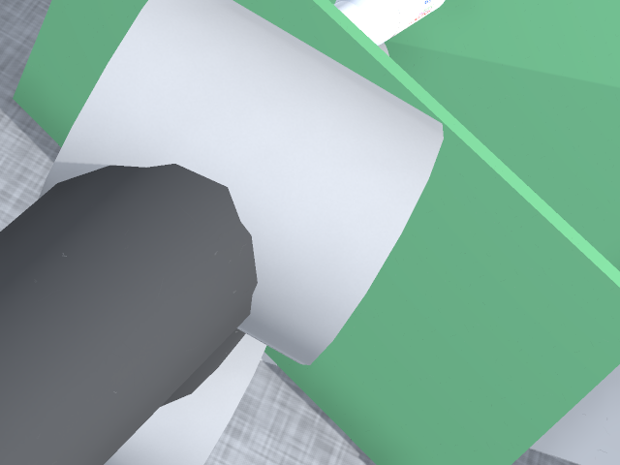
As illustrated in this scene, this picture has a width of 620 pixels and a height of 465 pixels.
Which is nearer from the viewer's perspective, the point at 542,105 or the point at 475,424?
the point at 475,424

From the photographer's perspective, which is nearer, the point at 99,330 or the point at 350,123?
the point at 99,330

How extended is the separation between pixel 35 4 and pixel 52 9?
129 mm

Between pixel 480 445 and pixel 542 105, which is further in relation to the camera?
pixel 542 105

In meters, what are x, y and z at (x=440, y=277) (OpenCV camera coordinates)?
(0.069, 0.024, 0.728)

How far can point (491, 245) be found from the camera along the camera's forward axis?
27.52 inches

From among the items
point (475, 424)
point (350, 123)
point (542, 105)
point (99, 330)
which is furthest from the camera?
point (542, 105)

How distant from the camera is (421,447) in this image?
79.1 cm

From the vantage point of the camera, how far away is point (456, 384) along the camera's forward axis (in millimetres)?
754

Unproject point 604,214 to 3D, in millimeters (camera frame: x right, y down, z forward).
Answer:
(205, -12, 952)

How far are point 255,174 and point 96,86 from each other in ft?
0.165

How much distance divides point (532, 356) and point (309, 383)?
0.162 metres

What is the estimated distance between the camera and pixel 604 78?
0.907 metres

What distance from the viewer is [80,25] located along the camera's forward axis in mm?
809

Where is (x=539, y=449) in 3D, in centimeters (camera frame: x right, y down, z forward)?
(14.8, 14.0, 88.4)

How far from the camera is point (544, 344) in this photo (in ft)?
2.316

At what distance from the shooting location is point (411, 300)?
748 millimetres

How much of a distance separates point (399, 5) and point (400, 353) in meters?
0.238

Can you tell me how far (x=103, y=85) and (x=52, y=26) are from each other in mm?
464

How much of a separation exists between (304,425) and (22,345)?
0.483m

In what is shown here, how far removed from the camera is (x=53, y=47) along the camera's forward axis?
32.75 inches

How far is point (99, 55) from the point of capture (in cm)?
81.1

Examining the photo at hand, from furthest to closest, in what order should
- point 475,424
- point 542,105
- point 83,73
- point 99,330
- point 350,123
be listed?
point 542,105
point 83,73
point 475,424
point 350,123
point 99,330
